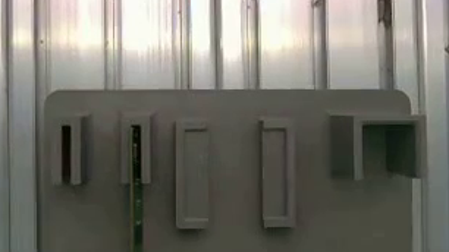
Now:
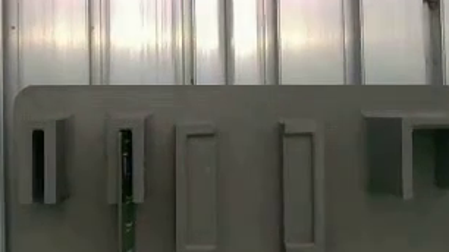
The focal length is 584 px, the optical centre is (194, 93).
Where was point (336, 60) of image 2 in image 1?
[307, 68]
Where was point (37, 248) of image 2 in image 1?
[63, 221]
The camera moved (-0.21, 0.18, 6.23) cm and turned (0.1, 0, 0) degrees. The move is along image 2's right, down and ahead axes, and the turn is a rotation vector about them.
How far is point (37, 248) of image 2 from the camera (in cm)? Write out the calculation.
In image 1: (63, 221)
Lens distortion: small
Corrected for the turn = (63, 221) rotated by (-0.1, 0, 0) degrees = (63, 222)
Disparity in x = 63 − 37 = 26 px
Pixels from centre = 63 − 194 = -131 px
Depth = (focal length × move right − pixels from centre × move ahead) / disparity = (584 × (-0.21) − (-131) × 6.23) / 26 = (-122.64 − (-816.13)) / 26 = 693.49 / 26 = 26.7 cm
